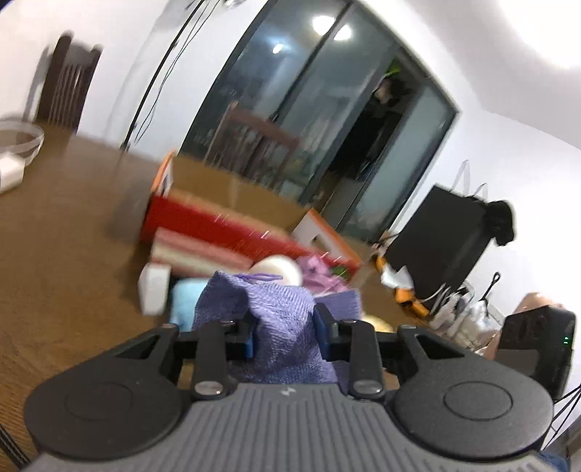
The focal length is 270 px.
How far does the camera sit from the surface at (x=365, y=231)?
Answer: 2.91 meters
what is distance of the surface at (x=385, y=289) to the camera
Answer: 0.62 meters
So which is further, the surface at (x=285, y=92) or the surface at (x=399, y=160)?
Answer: the surface at (x=399, y=160)
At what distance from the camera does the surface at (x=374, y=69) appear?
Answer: 1.98 meters
